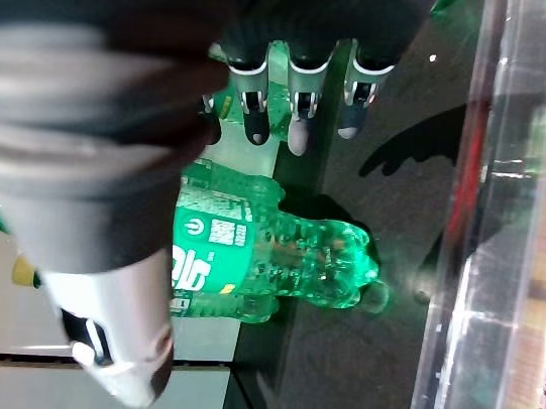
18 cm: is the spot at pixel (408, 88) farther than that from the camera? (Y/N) Y
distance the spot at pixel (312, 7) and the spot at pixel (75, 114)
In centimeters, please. 6.2 cm
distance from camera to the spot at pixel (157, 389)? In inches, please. 3.2 in
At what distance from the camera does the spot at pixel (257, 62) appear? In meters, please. 0.135 m
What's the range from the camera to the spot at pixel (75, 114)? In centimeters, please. 4.5 cm
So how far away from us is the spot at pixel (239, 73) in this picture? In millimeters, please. 145 mm
